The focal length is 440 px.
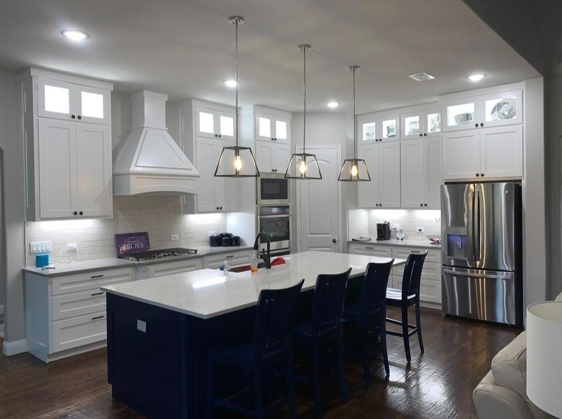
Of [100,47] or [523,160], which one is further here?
[523,160]

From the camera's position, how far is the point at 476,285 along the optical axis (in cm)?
537

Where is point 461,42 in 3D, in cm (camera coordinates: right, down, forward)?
(153, -142, 371)

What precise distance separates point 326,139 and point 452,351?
362cm

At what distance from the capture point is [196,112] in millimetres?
5777

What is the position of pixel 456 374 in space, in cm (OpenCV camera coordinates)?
(154, 144, 383)

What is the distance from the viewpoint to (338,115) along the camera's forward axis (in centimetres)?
680

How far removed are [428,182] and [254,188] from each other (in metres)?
2.47

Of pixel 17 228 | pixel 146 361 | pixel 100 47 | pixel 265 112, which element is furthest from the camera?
pixel 265 112

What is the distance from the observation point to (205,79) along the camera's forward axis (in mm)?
4789

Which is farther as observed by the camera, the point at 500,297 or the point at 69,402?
the point at 500,297

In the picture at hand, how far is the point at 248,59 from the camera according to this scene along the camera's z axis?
4125mm

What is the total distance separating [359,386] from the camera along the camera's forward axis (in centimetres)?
359

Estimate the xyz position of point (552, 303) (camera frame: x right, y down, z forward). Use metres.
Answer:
(0.87, 0.30, 1.40)

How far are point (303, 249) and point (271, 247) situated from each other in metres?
0.65

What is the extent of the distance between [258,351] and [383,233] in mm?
4443

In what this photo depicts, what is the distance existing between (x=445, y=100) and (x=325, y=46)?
2636mm

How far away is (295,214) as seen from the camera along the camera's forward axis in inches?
268

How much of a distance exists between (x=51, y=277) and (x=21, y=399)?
1136 millimetres

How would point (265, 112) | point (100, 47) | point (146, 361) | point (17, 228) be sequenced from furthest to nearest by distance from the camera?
1. point (265, 112)
2. point (17, 228)
3. point (100, 47)
4. point (146, 361)

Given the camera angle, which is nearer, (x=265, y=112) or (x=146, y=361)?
(x=146, y=361)

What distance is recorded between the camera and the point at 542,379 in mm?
1231

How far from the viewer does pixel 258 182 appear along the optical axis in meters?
6.22
